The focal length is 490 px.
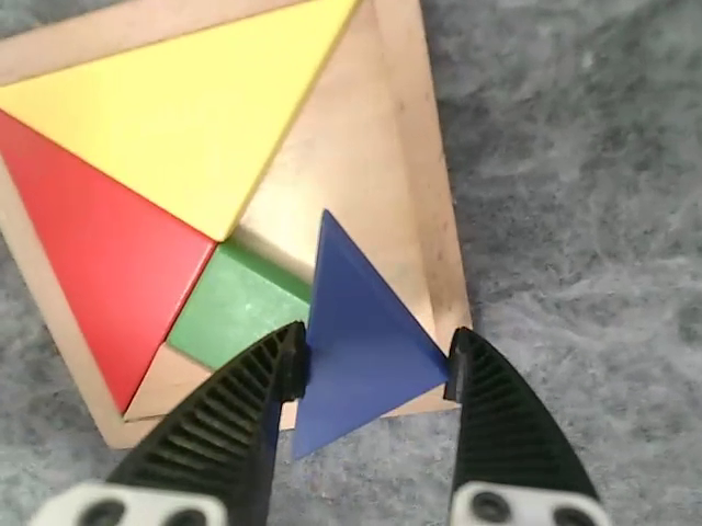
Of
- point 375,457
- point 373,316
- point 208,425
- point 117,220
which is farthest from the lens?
point 375,457

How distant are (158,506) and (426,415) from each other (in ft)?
0.34

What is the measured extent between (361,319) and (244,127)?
2.32 inches

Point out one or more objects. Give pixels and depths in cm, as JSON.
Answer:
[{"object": "tray", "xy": [426, 176], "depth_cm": 12.9}, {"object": "blue triangle", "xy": [363, 352], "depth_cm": 11.8}]

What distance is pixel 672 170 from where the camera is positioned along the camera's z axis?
125 mm

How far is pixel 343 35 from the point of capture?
0.12 metres

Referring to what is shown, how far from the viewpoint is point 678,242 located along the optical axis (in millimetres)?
132

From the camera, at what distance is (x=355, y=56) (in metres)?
0.12

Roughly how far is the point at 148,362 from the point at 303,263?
0.196ft

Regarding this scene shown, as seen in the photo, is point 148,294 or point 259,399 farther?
point 148,294

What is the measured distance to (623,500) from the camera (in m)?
0.16

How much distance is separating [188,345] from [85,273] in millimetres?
37

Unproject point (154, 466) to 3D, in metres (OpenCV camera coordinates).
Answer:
(-0.034, 0.033, 0.081)

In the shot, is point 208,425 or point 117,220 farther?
point 117,220

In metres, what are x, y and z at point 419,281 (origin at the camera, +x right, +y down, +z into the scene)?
(0.016, 0.005, 0.138)

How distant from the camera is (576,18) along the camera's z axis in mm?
115

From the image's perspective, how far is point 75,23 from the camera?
0.12 metres

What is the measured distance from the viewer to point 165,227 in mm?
139
